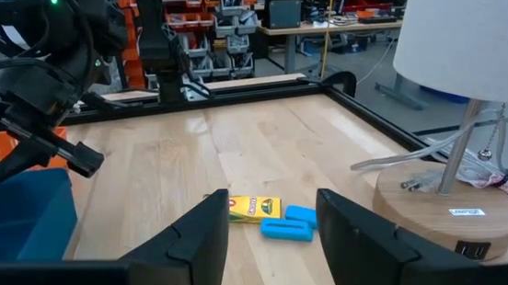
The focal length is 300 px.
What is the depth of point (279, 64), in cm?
347.9
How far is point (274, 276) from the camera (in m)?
0.290
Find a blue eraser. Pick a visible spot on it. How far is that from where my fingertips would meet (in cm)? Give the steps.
Where the fingertips would meet: at (272, 200), depth ~ 10.9 cm
Blue eraser: at (280, 229), depth ~ 32.8 cm
Ahead = object depth - fingertip depth = 32.8 - 10.9 = 21.9 cm
Right of the fingertips ~ 3.0 cm
Down from the fingertips ~ 6.9 cm
Total distance = sqrt(ahead**2 + right**2 + down**2) = sqrt(21.9**2 + 3.0**2 + 6.9**2) = 23.2 cm
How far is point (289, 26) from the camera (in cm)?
226.7
